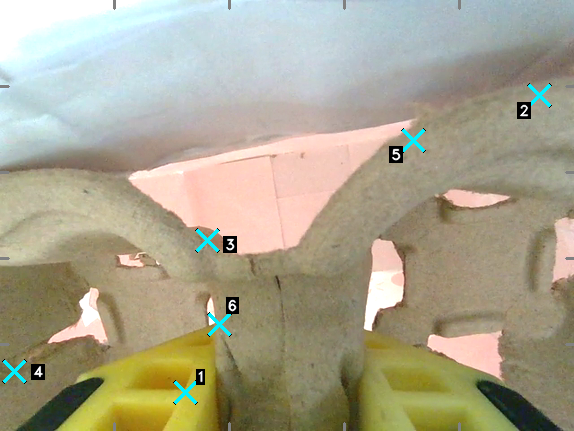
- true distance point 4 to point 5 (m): 0.11
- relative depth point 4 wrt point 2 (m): 0.04
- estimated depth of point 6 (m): 0.07
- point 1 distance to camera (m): 0.06
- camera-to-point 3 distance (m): 0.06
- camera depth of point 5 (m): 0.06
